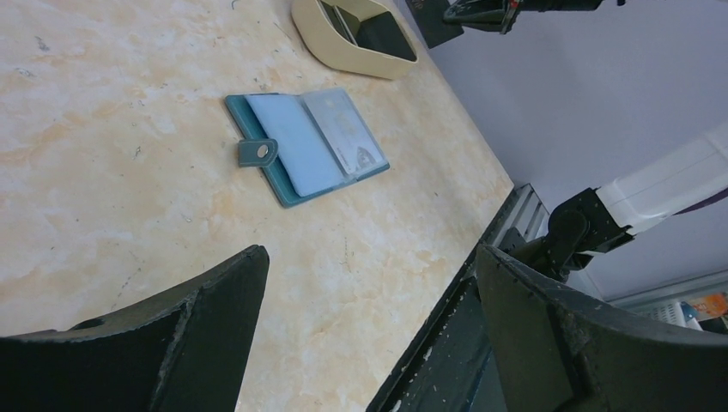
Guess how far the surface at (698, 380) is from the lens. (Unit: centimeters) 5.0 centimeters
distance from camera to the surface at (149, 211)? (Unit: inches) 8.7 inches
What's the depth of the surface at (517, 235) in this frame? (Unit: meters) 0.570 meters
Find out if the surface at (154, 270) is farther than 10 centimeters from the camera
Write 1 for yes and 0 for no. 1
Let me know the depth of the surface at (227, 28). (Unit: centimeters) 34.2 centimeters
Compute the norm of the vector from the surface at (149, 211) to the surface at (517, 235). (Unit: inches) 19.8 inches
